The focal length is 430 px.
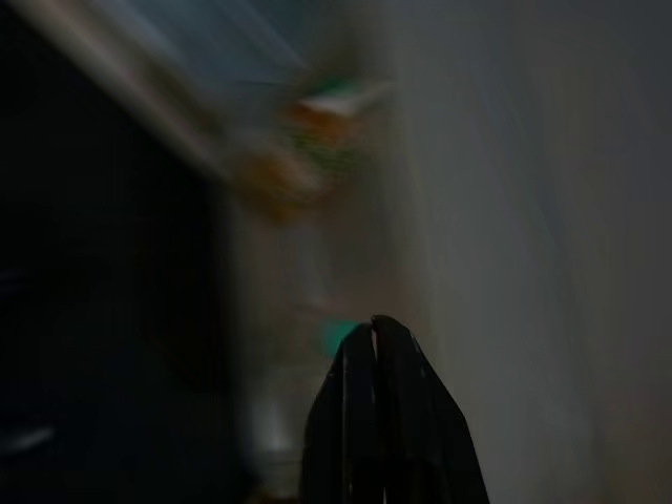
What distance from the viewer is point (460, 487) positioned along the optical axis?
6.8cm

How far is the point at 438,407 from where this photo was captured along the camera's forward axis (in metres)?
0.076

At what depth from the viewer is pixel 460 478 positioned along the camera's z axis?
67mm

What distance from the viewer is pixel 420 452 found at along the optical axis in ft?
0.221

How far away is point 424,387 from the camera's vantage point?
0.079m

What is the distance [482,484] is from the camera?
0.067m

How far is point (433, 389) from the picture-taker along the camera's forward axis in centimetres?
8.0

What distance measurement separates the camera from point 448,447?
7.0cm

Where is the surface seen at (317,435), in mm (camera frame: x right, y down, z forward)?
(-3, 33, 75)

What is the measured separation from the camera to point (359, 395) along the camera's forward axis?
0.079 metres
